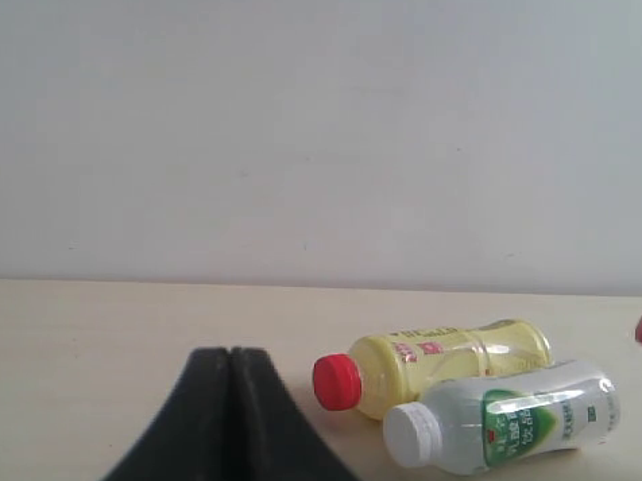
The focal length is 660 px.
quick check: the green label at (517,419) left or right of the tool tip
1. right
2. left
1
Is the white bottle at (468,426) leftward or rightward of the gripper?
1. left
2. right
2
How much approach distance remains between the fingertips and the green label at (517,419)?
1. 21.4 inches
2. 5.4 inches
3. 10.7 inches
3
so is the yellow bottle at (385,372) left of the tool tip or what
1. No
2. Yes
1
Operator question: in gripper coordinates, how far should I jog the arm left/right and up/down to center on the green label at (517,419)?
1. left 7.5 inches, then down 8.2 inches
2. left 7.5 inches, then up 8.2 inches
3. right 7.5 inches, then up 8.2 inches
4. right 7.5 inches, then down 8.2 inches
4
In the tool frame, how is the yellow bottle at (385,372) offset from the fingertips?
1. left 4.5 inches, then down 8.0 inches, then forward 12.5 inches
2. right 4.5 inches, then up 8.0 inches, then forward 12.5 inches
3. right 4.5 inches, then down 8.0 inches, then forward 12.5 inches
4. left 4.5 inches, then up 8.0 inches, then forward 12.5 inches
3
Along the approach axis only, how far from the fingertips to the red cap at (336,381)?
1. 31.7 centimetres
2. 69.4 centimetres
1
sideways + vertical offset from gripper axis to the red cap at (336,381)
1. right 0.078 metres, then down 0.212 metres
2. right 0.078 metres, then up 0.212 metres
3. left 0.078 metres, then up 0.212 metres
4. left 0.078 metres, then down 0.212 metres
1
